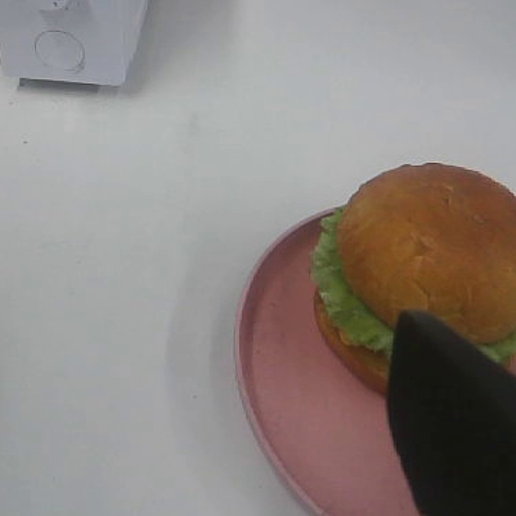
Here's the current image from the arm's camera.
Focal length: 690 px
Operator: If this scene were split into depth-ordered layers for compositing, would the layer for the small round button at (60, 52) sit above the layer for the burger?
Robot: no
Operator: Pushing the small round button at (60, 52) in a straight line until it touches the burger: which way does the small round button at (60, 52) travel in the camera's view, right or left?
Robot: right
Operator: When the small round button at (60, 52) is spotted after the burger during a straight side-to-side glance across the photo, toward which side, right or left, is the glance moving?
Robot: left
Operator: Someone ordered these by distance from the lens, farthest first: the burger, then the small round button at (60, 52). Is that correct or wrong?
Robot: wrong
